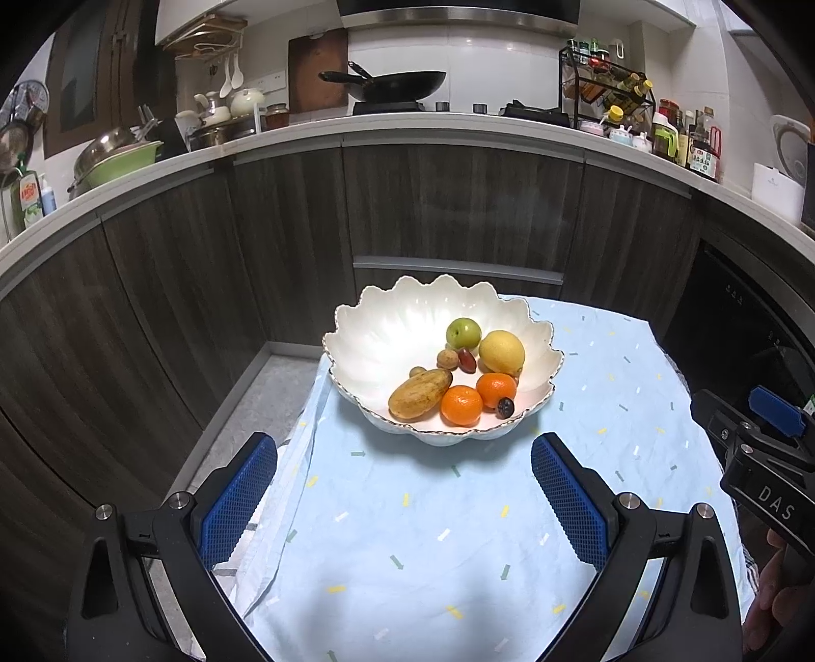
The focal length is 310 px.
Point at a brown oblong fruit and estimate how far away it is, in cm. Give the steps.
Position in the image: (419, 393)
Endpoints: (391, 412), (451, 374)
Size in the image = √((451 − 391)² + (412 − 374)²) = 71 px
Real size ≈ 7.7 cm
Depth = focal length × real size ÷ size in the image = 310 × 7.7 ÷ 71 = 33.6 cm
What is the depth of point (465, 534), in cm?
24.4
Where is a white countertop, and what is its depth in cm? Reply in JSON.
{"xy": [458, 121], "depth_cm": 55.0}
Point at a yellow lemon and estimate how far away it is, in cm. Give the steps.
Position in the image: (502, 351)
Endpoints: (478, 345), (525, 360)
Size in the image = √((525 − 478)² + (360 − 345)²) = 49 px
Real size ≈ 6.1 cm
Depth = focal length × real size ÷ size in the image = 310 × 6.1 ÷ 49 = 38.6 cm
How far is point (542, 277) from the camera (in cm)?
77.1
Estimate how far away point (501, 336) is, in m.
0.378
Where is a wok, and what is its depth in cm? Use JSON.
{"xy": [392, 84], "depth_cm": 66.7}
